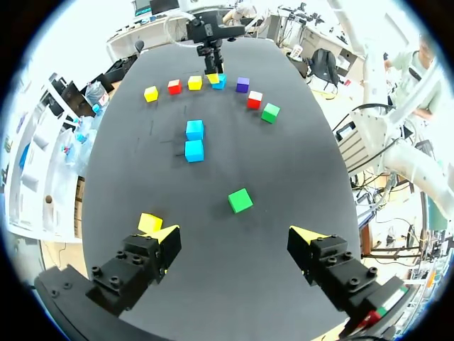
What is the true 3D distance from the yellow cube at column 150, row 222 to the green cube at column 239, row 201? As the crow flies, the yellow cube at column 150, row 222 to the green cube at column 239, row 201 is 15.1 cm.
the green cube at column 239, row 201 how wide Measured across, the green cube at column 239, row 201 comes to 3.5 cm.
